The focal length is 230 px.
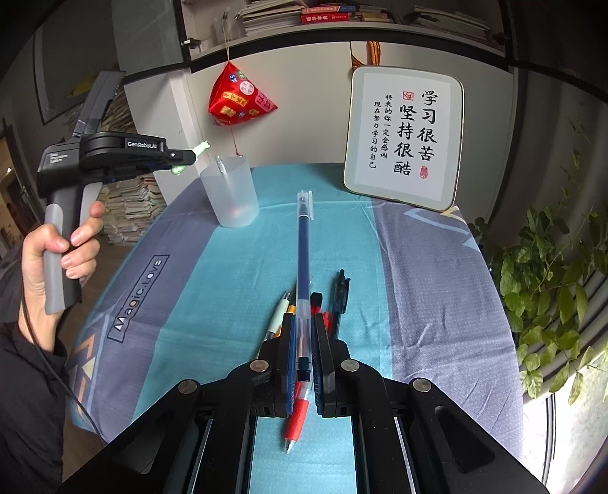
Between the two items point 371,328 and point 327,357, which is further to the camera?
point 371,328

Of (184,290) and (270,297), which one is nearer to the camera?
(270,297)

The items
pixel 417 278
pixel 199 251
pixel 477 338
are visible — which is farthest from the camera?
pixel 199 251

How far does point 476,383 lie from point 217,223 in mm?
425

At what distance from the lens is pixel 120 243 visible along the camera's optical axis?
53.01 inches

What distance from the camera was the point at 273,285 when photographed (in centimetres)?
27.2

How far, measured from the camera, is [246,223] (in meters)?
0.362

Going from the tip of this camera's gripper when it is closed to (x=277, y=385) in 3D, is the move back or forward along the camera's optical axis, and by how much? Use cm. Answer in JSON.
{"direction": "back", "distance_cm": 5.9}

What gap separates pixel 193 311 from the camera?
0.256 metres

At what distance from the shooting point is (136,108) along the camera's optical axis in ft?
1.817

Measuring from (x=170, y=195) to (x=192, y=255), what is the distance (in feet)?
2.259

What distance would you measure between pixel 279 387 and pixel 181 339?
20.9 centimetres

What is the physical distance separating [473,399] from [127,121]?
1.264m

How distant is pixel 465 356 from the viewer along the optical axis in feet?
0.564

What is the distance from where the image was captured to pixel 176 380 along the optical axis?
0.193 metres

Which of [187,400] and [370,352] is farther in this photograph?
[370,352]

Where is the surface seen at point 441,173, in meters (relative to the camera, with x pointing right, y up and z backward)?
(0.221, 0.137, -0.306)

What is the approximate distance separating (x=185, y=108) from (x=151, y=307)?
691 mm

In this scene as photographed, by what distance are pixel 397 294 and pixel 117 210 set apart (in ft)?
5.164

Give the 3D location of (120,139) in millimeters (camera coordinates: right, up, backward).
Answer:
(-141, 94, -123)

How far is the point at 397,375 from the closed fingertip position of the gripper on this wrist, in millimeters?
117

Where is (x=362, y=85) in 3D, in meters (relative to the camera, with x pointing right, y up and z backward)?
(0.104, 0.300, -0.312)

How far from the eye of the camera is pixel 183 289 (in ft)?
0.925

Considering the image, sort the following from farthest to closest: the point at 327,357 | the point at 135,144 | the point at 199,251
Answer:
the point at 199,251 → the point at 135,144 → the point at 327,357

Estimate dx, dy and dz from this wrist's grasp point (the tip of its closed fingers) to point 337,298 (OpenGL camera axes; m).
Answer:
(0.035, -0.004, -0.110)

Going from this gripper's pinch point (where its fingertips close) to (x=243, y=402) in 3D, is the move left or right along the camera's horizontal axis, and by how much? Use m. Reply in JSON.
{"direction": "left", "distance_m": 0.018}

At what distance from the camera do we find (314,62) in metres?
0.476
